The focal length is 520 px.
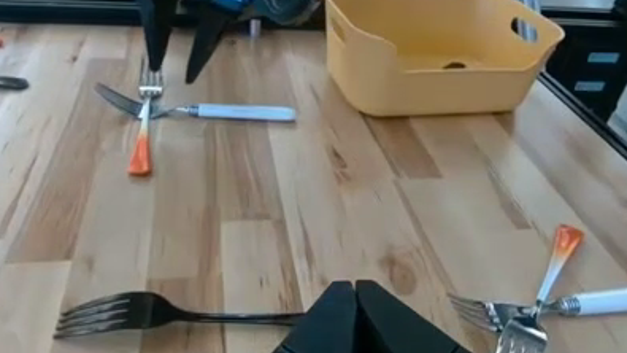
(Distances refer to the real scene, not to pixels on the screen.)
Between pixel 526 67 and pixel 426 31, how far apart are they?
137mm

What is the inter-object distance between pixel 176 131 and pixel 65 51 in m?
0.195

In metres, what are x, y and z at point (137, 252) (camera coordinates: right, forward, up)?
(-0.108, 0.313, -0.046)

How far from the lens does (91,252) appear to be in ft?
1.013

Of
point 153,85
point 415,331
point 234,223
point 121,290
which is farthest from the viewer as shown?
point 153,85

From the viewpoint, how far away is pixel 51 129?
1.361ft

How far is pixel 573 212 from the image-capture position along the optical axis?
390 mm

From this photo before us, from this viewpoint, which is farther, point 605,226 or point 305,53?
point 305,53

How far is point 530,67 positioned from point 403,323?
1.465 feet

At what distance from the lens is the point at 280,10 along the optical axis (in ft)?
1.208

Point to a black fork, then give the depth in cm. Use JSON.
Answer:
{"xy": [142, 314], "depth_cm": 26.3}

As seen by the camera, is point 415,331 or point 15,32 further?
point 15,32

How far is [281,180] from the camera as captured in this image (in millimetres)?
388

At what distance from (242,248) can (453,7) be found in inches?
15.24

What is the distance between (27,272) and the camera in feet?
0.954

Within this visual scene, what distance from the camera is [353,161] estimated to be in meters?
0.417

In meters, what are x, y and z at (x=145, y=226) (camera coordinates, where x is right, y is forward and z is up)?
(-0.110, 0.332, -0.033)

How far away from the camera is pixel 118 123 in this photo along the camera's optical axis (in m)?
0.431
